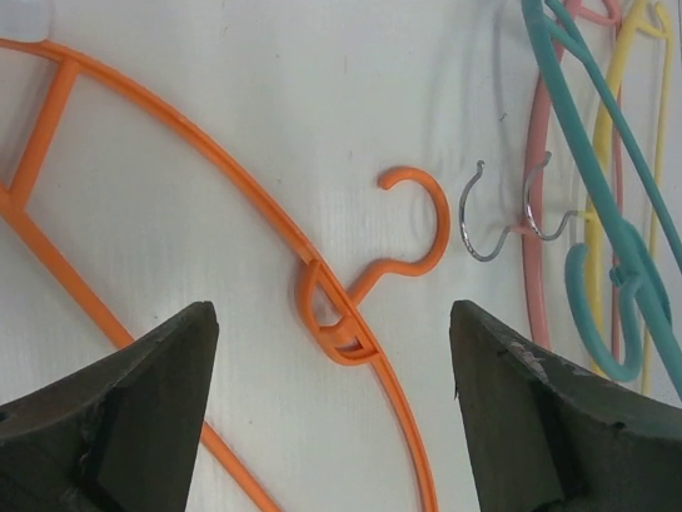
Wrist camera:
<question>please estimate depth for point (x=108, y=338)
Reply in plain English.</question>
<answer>The camera's distance to point (x=108, y=338) comes out to 0.209 m.</answer>
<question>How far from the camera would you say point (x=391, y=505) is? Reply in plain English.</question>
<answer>The camera is separated from point (x=391, y=505) by 0.295 m.</answer>
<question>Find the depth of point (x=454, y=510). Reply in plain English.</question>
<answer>The z-distance from the camera to point (x=454, y=510) is 0.324 m.</answer>
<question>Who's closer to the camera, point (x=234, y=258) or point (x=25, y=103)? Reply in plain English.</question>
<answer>In the comparison between point (x=234, y=258) and point (x=25, y=103), the closer to the camera is point (x=25, y=103).</answer>
